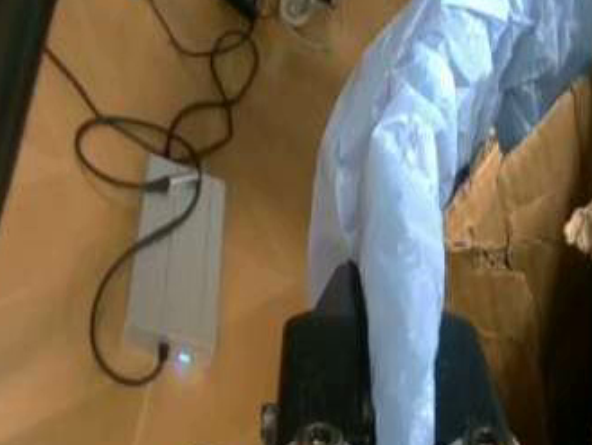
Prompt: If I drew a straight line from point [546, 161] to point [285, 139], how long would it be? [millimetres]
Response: 1065 mm

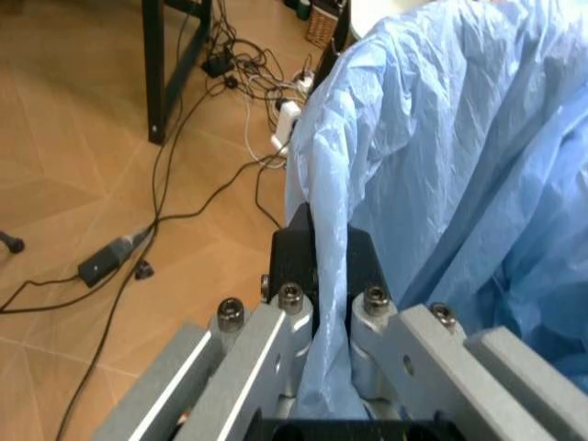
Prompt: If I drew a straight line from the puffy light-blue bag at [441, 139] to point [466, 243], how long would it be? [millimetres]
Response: 47 mm

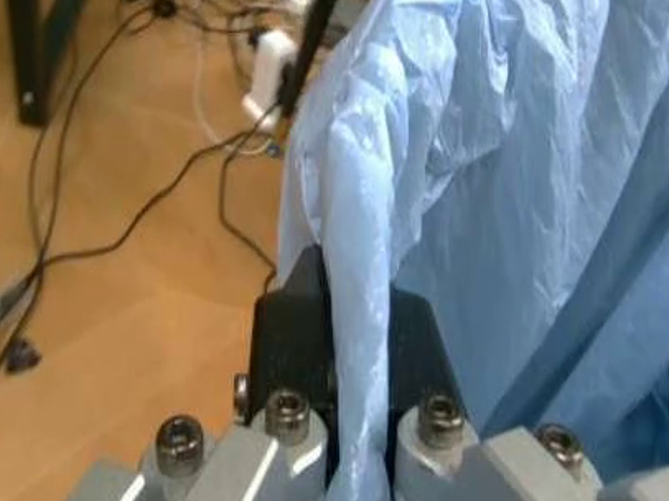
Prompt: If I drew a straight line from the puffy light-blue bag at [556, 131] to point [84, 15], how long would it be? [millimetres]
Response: 1467 mm

